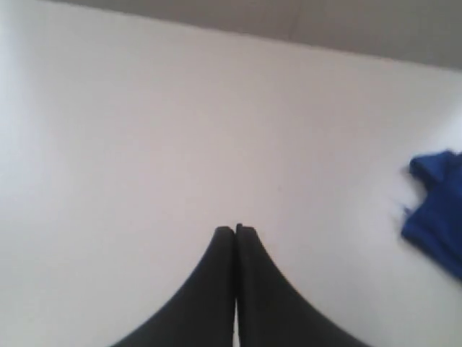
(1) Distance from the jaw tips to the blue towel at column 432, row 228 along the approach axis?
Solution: about 26.0cm
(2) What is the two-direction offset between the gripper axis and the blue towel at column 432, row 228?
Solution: 23.2cm to the right and 15.0cm down
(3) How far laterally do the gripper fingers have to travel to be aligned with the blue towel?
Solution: 23.2cm to the right
